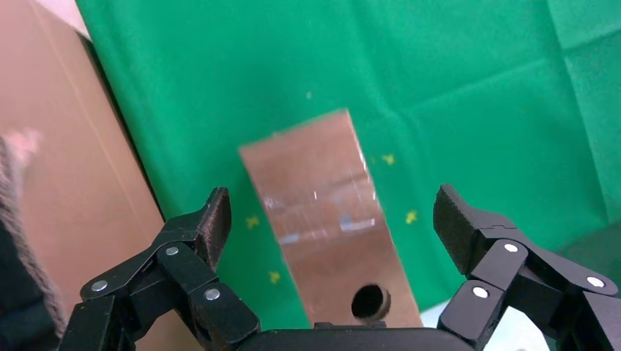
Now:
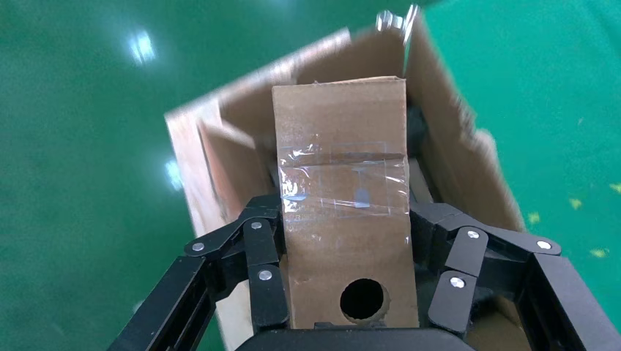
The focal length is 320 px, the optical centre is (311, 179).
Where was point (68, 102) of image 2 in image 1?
out of view
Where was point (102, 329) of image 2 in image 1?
out of view
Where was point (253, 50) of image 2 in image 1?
out of view
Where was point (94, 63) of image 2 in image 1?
out of view
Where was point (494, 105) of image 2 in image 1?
[199, 47]
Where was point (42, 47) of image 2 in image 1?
out of view
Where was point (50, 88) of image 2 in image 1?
out of view
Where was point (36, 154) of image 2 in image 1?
out of view
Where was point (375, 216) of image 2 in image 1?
moved
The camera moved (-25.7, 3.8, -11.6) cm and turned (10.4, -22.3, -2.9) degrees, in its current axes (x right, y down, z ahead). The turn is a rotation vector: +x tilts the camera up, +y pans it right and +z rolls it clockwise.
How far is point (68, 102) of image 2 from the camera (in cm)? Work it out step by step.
In image 1: out of view, so can't triangulate
Estimated depth ≈ 64.0 cm
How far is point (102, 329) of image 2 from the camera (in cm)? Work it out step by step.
In image 1: out of view, so can't triangulate
Estimated depth ≈ 58.5 cm
